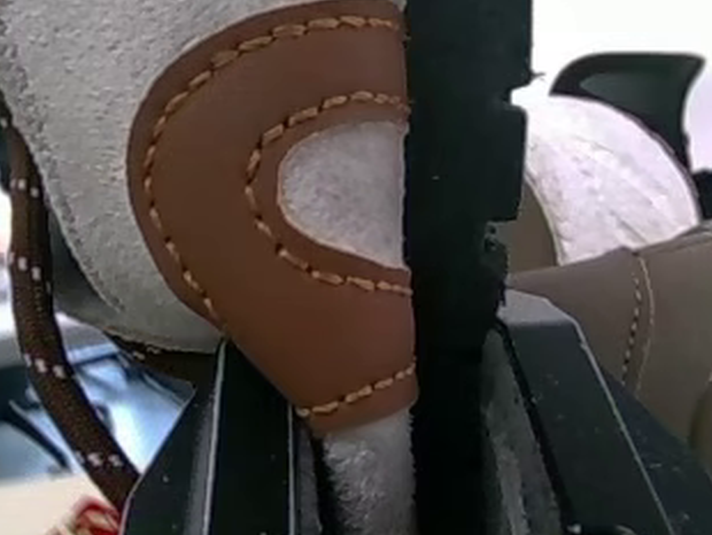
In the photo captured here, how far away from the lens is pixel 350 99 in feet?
0.24

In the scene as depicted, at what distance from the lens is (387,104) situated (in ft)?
0.24

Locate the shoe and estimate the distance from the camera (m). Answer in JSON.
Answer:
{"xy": [44, 17], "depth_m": 0.071}

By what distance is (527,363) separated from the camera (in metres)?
0.08

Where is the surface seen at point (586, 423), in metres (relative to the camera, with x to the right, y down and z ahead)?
(0.018, 0.012, 0.071)

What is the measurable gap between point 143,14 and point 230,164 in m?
0.01

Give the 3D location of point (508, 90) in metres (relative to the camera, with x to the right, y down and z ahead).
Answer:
(0.013, -0.016, 0.081)

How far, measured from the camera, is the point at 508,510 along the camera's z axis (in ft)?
0.24

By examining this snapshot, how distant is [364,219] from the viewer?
0.241 ft

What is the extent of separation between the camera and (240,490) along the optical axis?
0.213 feet

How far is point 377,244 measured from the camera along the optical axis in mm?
74

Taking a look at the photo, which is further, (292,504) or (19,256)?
(19,256)

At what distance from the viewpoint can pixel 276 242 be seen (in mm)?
71

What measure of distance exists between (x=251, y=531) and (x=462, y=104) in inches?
1.60
